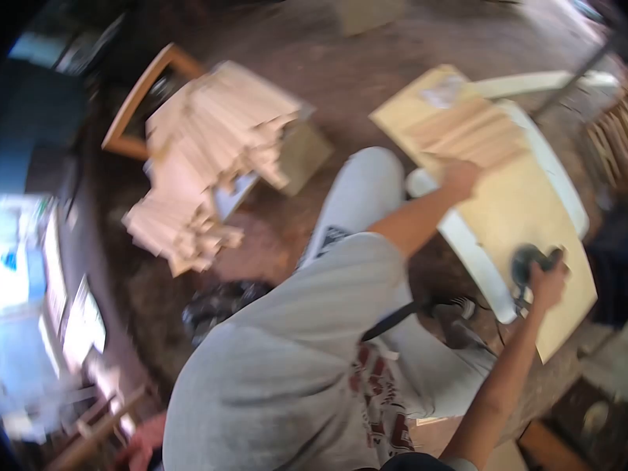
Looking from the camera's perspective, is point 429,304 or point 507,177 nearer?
point 507,177

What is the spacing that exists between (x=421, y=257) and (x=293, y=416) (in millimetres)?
892

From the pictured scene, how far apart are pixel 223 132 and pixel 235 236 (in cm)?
30.0

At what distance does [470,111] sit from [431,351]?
0.61 metres

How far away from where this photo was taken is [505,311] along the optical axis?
0.48 m

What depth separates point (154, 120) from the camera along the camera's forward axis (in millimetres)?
763

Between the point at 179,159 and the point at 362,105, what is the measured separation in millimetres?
932

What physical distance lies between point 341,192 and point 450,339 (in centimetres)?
60.8

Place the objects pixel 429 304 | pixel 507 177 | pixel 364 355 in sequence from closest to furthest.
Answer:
pixel 364 355, pixel 507 177, pixel 429 304

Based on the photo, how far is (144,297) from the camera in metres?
0.88

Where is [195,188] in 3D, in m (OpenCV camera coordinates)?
(-0.362, -0.147, 0.667)

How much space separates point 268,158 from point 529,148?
0.75 m

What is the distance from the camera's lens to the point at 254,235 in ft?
3.81

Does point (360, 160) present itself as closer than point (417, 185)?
Yes

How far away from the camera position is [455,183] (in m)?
0.46

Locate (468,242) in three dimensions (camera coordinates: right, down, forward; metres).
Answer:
(0.391, 0.014, 0.520)

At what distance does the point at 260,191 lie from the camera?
1.16m

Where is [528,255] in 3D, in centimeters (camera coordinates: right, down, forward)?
(53.1, 4.2, 42.1)

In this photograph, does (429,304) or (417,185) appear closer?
(417,185)

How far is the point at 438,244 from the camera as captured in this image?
2.912ft

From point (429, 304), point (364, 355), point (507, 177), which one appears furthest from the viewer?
point (429, 304)

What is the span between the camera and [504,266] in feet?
1.60

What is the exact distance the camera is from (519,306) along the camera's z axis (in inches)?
17.53
